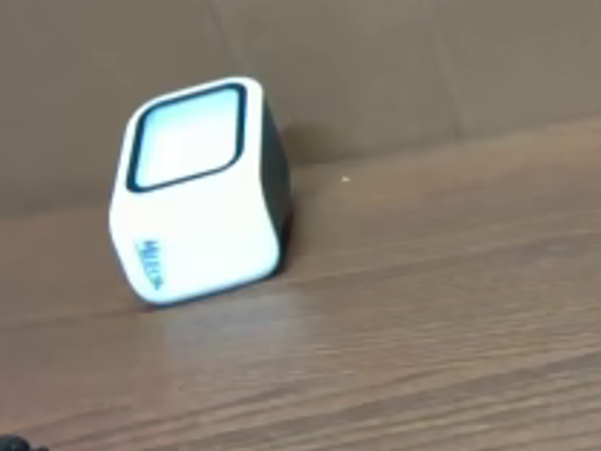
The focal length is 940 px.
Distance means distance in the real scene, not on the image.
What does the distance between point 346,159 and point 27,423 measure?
0.273 m

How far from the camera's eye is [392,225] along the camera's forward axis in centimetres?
57.2

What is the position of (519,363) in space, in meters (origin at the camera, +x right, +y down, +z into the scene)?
(0.097, 0.062, 0.410)

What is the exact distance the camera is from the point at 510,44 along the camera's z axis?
602 mm

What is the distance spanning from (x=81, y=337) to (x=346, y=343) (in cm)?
18.2

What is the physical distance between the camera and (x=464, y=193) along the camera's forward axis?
0.572 m

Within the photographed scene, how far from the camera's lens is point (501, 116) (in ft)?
2.073

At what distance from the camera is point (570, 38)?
1.921ft

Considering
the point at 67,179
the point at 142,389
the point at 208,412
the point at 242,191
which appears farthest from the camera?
the point at 67,179

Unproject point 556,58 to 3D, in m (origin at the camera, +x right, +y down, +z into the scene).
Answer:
(0.168, -0.110, 0.596)

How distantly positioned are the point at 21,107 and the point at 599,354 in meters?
0.524

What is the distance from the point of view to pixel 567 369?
15.46 inches

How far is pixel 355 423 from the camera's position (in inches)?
16.53

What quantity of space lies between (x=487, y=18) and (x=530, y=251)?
18.8 cm

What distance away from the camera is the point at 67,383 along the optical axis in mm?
547

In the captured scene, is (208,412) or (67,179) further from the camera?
(67,179)

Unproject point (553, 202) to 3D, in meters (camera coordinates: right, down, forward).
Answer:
(0.144, -0.012, 0.521)

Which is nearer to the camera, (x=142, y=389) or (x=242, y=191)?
(x=142, y=389)

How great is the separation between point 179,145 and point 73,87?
0.188m

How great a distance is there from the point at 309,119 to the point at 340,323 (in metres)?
0.231

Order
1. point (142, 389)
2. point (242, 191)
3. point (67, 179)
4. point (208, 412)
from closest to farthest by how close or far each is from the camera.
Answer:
1. point (208, 412)
2. point (142, 389)
3. point (242, 191)
4. point (67, 179)

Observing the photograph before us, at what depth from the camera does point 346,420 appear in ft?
1.393
